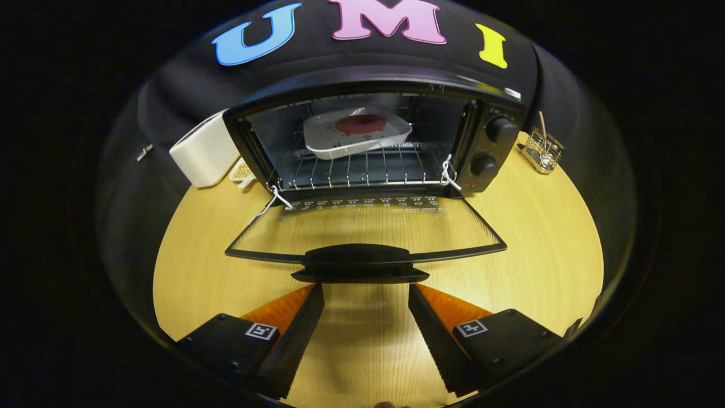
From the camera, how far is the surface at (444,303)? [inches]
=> ~4.1 inches
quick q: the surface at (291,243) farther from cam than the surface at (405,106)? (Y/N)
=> N
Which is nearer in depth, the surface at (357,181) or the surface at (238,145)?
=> the surface at (238,145)
